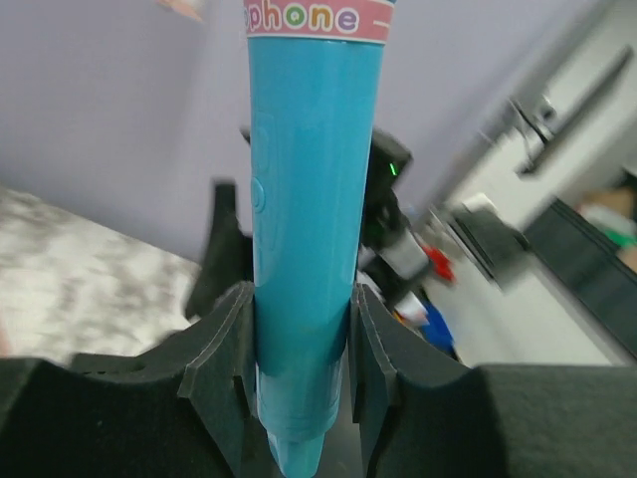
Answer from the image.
Operator: Please report the distance between the lens and the microphone near x=309, y=199.
a: 0.35 metres
b: 0.15 metres
c: 0.10 metres
d: 0.23 metres
Robot: c
Operator: What distance is there between point x=493, y=268 and the microphone near x=309, y=199?
a: 1.25 metres
b: 2.30 metres
c: 0.68 metres
Robot: c
Operator: Quick one: depth of point x=601, y=231?
a: 1.21 metres
b: 0.36 metres
c: 0.66 metres
d: 2.23 metres
Robot: d
Operator: For the log: distance between point x=528, y=326 and point x=557, y=85?
a: 3.22 metres
b: 2.14 metres
Robot: b
Operator: Any idea how far point x=87, y=217 is from point x=591, y=160?
a: 2.84 metres
b: 1.48 metres
Robot: a
Operator: Point x=528, y=326 vs point x=87, y=217: is the first one nearer the camera?
a: No
b: Yes
Robot: a
Operator: Quick check: how far is point x=601, y=231 from point x=459, y=344?
a: 1.21 metres
b: 2.65 metres
c: 0.55 metres
d: 5.83 metres
Robot: a
Operator: i need the depth for point x=493, y=268
a: 0.70 metres
b: 1.03 metres
Robot: a
